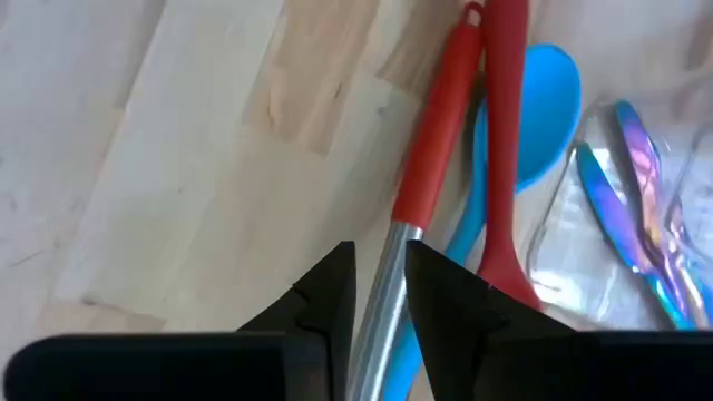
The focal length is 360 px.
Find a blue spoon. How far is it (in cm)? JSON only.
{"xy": [550, 110], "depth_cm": 19.9}
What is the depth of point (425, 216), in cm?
17.3
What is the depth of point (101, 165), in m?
0.144
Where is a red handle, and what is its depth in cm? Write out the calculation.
Pixel: (451, 88)
Opposite edges: (424, 108), (462, 120)
Apparent size = √((462 - 424)² + (120 - 108)²) = 40 px
True size ≈ 2.1 cm
Distance from the camera = focal length × true size / apparent size = 360 × 2.1 / 40 = 18.9 cm
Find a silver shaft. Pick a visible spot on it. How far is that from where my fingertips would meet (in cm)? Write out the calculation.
Where the fingertips would meet: at (390, 262), depth ≈ 10.9 cm
Silver shaft: at (370, 352), depth ≈ 17.2 cm
Forward = object depth - fingertip depth = 17.2 - 10.9 = 6.3 cm
Right of the fingertips ≈ -0.3 cm
Down from the fingertips ≈ 5.4 cm
Total distance = √(forward² + right² + down²) = √(6.3² + (-0.3)² + 5.4²) = 8.3 cm
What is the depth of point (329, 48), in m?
0.174
